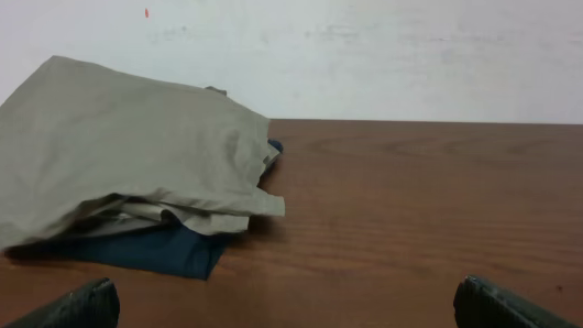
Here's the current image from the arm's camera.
Could you estimate how far the spot at (480, 287) is from the camera? In centimetres, please. Number only.
=> 8.5
Tell me which of the spot at (528, 164) and the spot at (253, 164) is more distant from the lens.
=> spot at (528, 164)
please estimate depth for the spot at (13, 287)
In centimetres, please. Number only.
=> 29.4
